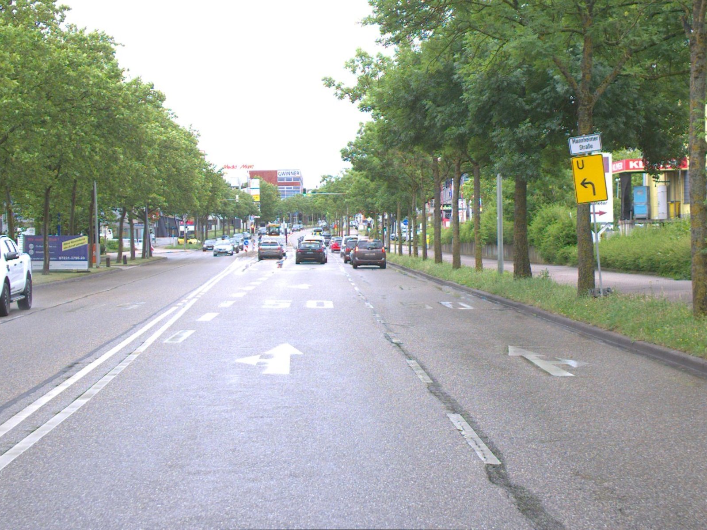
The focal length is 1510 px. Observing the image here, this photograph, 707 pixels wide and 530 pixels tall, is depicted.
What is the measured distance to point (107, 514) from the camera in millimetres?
8346

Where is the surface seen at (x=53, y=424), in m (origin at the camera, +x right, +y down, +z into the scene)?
(-2.52, 1.33, 12.70)

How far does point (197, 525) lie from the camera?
815 centimetres

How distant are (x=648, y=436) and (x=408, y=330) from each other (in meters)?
14.1

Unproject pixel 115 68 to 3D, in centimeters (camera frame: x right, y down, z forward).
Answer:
(-858, -705, 5446)

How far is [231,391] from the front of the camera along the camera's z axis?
15301 millimetres

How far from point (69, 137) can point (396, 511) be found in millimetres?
54238

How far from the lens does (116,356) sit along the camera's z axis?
63.8ft

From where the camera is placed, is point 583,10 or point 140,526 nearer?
point 140,526

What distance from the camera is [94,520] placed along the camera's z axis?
8201 mm

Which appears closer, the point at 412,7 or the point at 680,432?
the point at 680,432

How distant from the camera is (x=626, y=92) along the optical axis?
36694 millimetres

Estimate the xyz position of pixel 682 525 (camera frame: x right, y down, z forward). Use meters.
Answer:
(1.80, 1.42, 8.30)

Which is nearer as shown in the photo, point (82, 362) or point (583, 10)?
point (82, 362)

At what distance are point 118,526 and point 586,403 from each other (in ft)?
23.7

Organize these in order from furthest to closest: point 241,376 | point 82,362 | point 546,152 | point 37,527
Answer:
1. point 546,152
2. point 82,362
3. point 241,376
4. point 37,527

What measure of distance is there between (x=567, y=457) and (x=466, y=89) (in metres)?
30.3

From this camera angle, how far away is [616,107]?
3636cm

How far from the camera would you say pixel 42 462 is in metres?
10.3

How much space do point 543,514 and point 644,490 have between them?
4.30ft

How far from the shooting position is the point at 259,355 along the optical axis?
19.9m

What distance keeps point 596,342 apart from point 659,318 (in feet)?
3.39

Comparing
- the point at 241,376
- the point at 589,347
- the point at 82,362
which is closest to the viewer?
the point at 241,376
